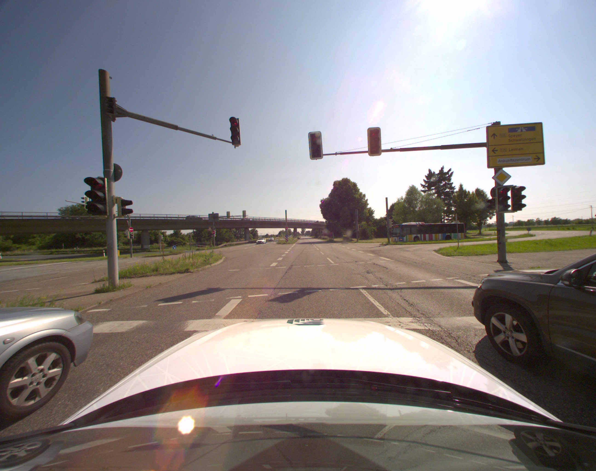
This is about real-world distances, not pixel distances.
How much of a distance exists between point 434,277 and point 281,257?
1036cm

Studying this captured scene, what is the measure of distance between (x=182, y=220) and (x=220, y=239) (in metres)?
27.4

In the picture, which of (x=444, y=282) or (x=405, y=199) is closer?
(x=444, y=282)

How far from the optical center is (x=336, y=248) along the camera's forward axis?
24462 mm

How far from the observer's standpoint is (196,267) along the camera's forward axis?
10701mm

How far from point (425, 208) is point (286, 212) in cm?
2793

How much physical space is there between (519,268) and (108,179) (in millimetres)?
9956

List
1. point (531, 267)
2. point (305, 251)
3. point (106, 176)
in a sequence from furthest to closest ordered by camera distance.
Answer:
point (305, 251) → point (106, 176) → point (531, 267)

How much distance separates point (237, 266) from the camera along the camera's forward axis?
37.6ft

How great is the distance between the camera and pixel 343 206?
169 ft

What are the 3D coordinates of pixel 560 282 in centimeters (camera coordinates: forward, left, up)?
(200, -232, -43)

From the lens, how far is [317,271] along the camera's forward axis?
375 inches

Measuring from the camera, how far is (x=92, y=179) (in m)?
6.49

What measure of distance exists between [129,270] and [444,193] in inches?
2608

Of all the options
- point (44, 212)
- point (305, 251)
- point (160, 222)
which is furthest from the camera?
point (160, 222)

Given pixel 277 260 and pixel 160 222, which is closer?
pixel 277 260

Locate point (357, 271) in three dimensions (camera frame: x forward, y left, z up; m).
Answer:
(9.39, -2.34, -1.54)

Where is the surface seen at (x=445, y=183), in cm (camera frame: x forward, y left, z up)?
(5655, -3645, 1260)

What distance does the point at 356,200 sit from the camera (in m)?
49.9

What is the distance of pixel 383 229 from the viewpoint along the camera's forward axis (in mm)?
76183

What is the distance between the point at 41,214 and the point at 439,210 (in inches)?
2777

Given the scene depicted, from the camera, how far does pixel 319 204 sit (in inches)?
2111

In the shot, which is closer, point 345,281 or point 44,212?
point 345,281
